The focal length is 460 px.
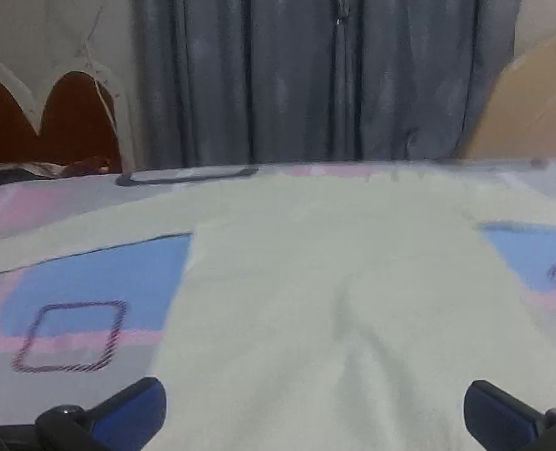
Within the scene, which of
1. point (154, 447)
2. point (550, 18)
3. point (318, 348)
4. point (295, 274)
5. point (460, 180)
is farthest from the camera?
point (550, 18)

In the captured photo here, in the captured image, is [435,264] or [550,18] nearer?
[435,264]

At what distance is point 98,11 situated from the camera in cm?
154.1

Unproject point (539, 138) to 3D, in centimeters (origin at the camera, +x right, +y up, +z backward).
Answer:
(107.5, 38.9, -167.1)

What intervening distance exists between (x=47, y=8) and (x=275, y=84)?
98.0cm

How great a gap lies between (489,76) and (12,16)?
1.859 metres

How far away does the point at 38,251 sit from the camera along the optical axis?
0.569 m

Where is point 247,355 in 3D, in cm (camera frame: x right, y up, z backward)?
(-2.7, -11.1, -38.1)

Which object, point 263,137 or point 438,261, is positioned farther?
point 263,137

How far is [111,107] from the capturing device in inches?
64.36

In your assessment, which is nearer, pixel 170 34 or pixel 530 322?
pixel 530 322

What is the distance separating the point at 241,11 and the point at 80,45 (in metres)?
0.645

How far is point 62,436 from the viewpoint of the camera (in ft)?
0.267

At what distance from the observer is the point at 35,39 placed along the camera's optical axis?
154.8cm

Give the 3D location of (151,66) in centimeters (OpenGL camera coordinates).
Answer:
(-45.6, 57.6, -154.1)

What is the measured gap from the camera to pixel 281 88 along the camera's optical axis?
5.230ft

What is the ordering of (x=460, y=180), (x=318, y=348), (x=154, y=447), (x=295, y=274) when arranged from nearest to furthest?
(x=154, y=447)
(x=318, y=348)
(x=295, y=274)
(x=460, y=180)

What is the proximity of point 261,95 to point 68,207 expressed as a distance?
3.349 feet

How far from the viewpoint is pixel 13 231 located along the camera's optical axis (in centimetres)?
62.6

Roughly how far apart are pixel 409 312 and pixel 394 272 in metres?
0.075

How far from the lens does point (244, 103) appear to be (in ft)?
5.232

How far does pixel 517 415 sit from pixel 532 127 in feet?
6.211

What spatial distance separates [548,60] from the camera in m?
1.549
